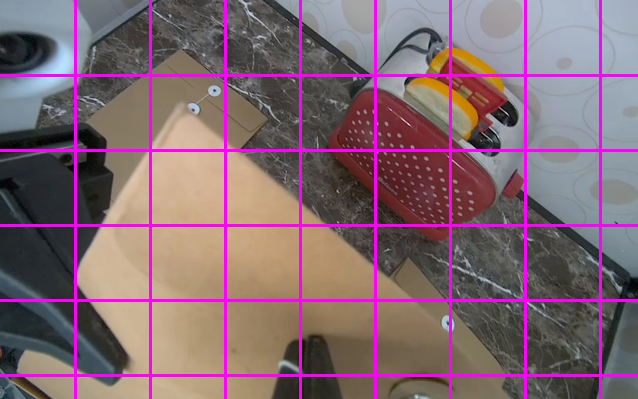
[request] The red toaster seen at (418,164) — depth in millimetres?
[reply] 411
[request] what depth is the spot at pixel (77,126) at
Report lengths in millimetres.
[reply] 139
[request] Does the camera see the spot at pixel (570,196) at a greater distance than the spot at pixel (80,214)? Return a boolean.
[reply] true
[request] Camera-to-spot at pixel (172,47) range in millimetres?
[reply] 578
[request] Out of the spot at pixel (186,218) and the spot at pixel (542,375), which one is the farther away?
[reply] spot at pixel (542,375)
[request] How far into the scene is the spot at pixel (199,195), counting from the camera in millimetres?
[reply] 69
